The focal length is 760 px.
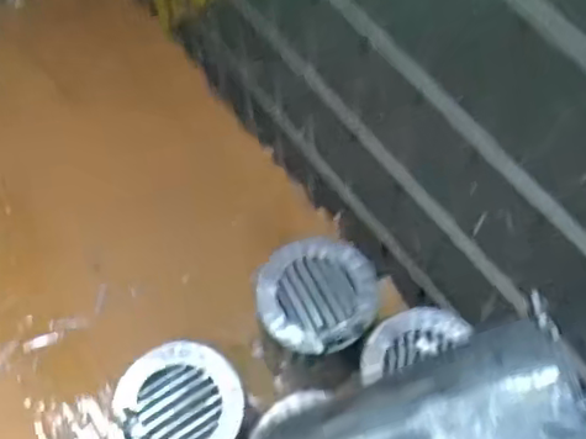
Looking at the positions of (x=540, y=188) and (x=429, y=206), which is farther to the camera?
(x=429, y=206)

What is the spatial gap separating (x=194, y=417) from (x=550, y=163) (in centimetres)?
28.9

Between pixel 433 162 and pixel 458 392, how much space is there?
0.241 m

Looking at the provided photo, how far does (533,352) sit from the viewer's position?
0.795ft

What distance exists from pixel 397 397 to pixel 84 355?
44.4 centimetres

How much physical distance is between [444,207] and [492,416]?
0.850ft

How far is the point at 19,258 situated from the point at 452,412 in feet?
1.772

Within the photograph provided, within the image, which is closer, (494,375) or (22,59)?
(494,375)

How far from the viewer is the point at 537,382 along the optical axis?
9.25 inches

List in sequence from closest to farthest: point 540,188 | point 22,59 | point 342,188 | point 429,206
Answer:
point 540,188
point 429,206
point 342,188
point 22,59

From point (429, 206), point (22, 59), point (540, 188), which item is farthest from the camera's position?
point (22, 59)

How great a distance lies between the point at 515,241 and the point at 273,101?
0.284m

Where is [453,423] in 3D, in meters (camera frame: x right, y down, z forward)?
(0.051, 0.065, 0.242)

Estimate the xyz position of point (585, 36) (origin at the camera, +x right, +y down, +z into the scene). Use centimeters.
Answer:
(11.4, -7.1, 29.9)

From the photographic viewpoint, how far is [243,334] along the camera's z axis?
2.097 ft

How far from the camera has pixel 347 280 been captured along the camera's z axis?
1.822ft

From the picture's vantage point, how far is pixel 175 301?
66.4cm

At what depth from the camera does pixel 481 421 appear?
239mm

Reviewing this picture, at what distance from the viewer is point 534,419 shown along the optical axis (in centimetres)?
23.1

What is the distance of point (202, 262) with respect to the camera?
677 mm

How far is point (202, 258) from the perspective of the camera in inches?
26.75

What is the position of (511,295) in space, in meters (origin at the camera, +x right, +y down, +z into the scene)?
(0.134, 0.047, 0.471)

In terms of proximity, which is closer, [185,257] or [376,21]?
[376,21]
